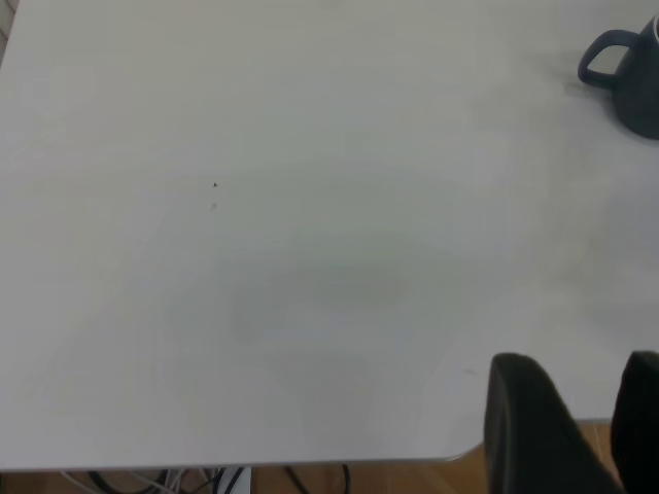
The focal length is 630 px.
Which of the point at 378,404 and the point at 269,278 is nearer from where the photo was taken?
the point at 378,404

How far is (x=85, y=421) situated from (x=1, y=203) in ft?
0.711

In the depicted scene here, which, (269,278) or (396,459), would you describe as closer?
(396,459)

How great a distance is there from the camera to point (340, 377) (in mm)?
481

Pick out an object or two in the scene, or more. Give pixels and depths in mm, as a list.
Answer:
- grey cup (630, 77): 530 mm

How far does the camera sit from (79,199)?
0.556 m

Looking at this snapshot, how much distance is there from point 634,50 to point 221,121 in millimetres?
357

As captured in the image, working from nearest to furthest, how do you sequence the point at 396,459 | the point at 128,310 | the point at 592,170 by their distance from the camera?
the point at 396,459 → the point at 128,310 → the point at 592,170

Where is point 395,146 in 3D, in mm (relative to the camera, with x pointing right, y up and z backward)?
(54, 98, -569)

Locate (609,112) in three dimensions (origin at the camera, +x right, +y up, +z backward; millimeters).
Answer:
(246, 128, -575)

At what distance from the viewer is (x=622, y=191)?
54.0 centimetres

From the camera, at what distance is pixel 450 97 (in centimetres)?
59.0

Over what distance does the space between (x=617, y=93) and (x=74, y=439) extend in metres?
0.524

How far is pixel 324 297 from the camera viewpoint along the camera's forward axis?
509 mm

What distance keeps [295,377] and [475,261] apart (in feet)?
0.569

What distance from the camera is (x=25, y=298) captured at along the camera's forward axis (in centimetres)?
51.8

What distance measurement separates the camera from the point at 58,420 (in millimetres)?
475

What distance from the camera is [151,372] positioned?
48.8 cm
